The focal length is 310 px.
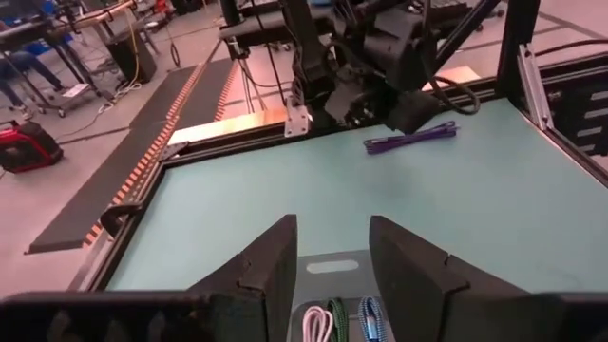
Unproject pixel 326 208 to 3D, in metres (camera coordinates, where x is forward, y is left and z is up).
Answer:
(0.504, -0.032, -0.056)

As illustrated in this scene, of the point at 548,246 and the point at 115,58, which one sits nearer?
the point at 548,246

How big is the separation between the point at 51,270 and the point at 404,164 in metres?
2.197

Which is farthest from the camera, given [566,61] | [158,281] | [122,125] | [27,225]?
[122,125]

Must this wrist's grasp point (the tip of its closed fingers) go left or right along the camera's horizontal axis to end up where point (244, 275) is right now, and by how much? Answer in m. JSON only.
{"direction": "left", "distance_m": 0.023}

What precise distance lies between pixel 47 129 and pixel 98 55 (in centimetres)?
123.0

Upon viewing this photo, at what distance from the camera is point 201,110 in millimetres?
2945

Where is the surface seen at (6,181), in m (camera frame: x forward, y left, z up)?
(2.825, 2.786, -0.071)

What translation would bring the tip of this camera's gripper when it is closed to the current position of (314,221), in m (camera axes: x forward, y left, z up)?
(0.379, -0.003, -0.056)

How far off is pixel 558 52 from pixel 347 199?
2.025 feet

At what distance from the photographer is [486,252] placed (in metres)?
0.385

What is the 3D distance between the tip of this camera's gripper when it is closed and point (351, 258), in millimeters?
304

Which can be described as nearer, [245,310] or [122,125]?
[245,310]

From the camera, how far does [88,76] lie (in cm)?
379.5

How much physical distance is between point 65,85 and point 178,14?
2.028 meters

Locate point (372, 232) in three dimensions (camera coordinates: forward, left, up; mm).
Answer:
(101, -22, -19)

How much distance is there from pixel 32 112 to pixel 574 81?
201.76 inches

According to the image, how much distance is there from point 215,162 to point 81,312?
0.672m

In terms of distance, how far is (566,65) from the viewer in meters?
0.620

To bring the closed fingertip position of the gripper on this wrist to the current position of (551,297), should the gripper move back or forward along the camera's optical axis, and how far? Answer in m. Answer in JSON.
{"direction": "back", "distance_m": 0.072}

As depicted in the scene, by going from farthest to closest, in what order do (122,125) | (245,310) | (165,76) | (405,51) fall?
(165,76), (122,125), (405,51), (245,310)

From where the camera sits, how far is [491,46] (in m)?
2.636

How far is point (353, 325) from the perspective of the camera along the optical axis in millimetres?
353

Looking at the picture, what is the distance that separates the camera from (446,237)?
1.359ft

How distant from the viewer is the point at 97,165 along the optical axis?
263.9cm

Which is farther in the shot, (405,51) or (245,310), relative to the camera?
(405,51)

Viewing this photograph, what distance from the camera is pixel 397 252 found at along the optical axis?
0.265 feet
